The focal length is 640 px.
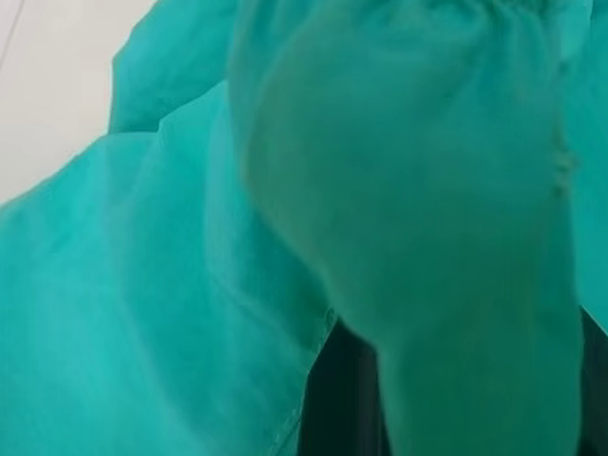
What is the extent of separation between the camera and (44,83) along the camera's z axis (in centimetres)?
25.8

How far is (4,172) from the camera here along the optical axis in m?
0.249

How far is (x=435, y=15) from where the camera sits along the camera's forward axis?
0.063 metres

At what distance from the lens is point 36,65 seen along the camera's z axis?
0.263 m

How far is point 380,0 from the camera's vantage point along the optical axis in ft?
0.208

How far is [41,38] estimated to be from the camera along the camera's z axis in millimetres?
268

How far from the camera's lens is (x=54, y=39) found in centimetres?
26.5
